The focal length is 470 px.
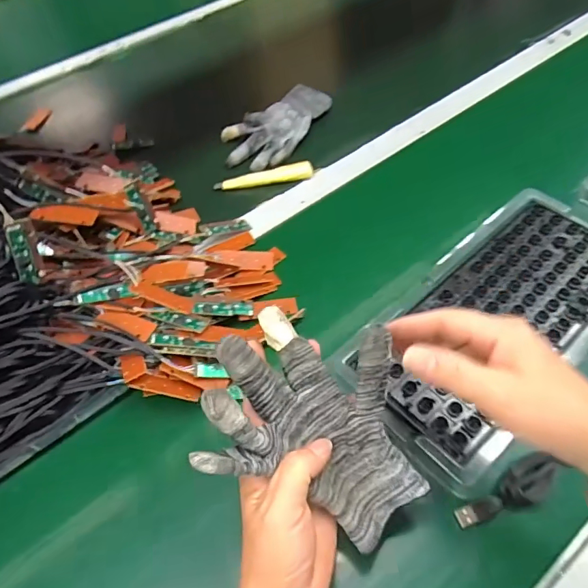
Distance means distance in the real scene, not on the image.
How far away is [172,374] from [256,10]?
164.4cm

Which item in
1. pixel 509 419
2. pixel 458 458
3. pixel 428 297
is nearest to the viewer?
pixel 509 419

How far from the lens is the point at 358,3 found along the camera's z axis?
1606 millimetres

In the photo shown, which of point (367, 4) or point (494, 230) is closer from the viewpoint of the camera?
point (494, 230)

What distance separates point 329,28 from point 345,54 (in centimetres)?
10.5

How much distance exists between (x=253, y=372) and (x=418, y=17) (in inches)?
65.07

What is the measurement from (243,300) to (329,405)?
0.203 m

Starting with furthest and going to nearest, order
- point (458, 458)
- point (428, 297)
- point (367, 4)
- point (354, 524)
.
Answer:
point (367, 4) → point (428, 297) → point (458, 458) → point (354, 524)

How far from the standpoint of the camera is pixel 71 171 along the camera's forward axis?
54.3 cm

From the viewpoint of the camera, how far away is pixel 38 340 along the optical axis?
1.359ft

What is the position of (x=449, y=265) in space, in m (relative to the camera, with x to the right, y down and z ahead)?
(0.161, -0.030, 0.488)

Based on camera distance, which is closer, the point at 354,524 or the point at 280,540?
the point at 280,540

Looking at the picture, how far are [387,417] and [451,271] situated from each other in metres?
0.176

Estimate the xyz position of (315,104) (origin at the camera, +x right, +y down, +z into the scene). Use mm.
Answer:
(31, -270, 672)

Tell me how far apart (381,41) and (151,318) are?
160.1cm

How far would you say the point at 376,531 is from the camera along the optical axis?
0.313 meters

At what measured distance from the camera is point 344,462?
0.309 meters

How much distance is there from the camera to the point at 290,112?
0.664m

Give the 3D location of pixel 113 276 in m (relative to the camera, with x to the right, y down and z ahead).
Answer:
(-0.177, -0.017, 0.463)

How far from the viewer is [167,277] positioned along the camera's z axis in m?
0.453

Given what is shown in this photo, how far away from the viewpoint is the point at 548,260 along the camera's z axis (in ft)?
1.591

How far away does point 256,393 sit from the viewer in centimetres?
29.2

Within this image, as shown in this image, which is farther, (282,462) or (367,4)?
(367,4)
